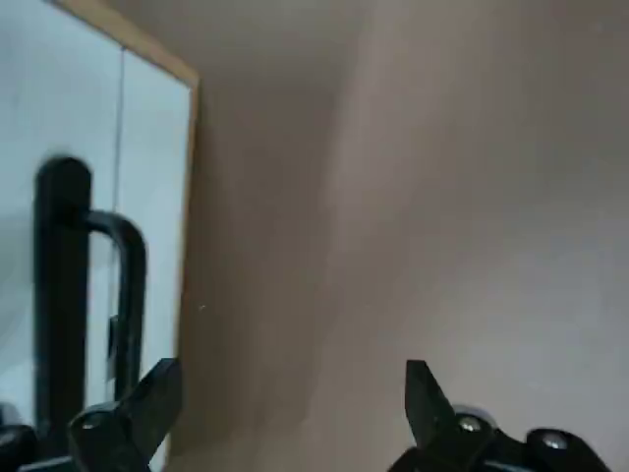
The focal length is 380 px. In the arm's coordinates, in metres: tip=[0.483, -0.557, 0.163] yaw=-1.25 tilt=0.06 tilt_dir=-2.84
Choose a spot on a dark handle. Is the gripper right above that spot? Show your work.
Dark handle: pixel (67, 296)
Where the gripper would land: (309, 267)
Offset right in the picture ≈ -0.100 m
Offset up in the picture ≈ 0.026 m (measured in the arm's xy plane; from this camera angle, the point appears below the landing spot)
Picture right, in the arm's axes = (cos(yaw), sin(yaw)) = (cos(-1.25), sin(-1.25)) = (0.315, -0.949)
Picture up, in the arm's axes = (-sin(yaw), cos(yaw)) = (0.949, 0.315)
Move = offset right · picture right + offset up · picture up = -0.100 · (0.315, -0.949) + 0.026 · (0.949, 0.315) = (-0.007, 0.103) m
New position = tip + move = (0.483, -0.557) + (-0.007, 0.103) = (0.476, -0.454) m
Distance to move = √((-0.007)² + 0.103²) = 0.103 m
Lined up (within 0.02 m)? 0.103 ≥ 0.02, so no
